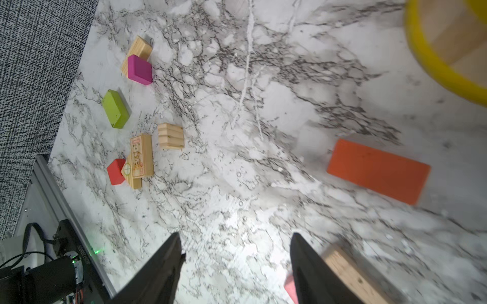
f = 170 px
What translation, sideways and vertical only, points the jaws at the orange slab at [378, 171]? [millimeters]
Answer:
right: 112 millimetres, up: 11 millimetres
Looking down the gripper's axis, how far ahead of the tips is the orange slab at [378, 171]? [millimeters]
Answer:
approximately 47 millimetres
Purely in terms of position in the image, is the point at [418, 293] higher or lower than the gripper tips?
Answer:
lower
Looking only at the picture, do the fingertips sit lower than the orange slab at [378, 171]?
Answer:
yes
